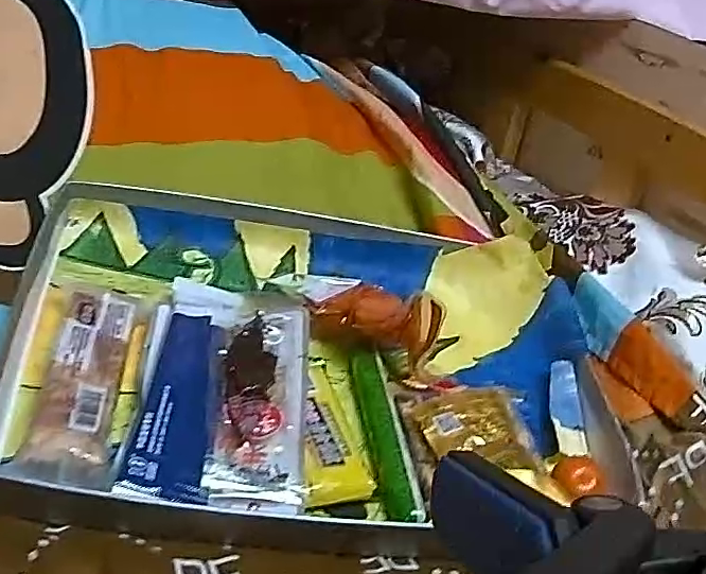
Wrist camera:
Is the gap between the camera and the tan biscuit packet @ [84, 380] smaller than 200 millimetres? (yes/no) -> No
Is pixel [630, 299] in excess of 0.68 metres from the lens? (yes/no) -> No
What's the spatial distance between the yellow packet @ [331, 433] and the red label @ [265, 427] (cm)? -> 4.0 centimetres
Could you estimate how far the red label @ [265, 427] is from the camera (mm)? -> 392 millimetres
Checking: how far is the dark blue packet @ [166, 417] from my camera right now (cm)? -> 38.3 centimetres
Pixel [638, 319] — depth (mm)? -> 519 millimetres
